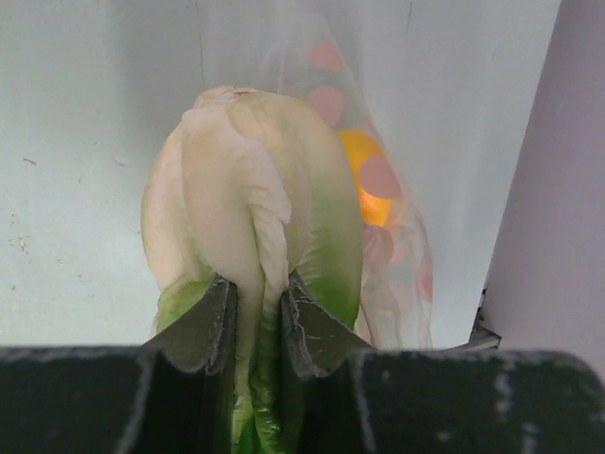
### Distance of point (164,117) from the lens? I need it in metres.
Point (164,117) appears at a camera distance of 0.283 m.

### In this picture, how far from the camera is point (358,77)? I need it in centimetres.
Along the camera's viewing axis, point (358,77) is 37.2 cm out.

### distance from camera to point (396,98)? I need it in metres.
The camera is separated from point (396,98) by 0.404 m.

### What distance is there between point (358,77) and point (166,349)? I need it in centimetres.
In the real scene, point (358,77) and point (166,349) are separated by 34.3 cm, point to point.

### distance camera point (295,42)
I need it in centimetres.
Seen from the camera, point (295,42) lies at a depth of 32.6 cm.

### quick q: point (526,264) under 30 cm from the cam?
No.

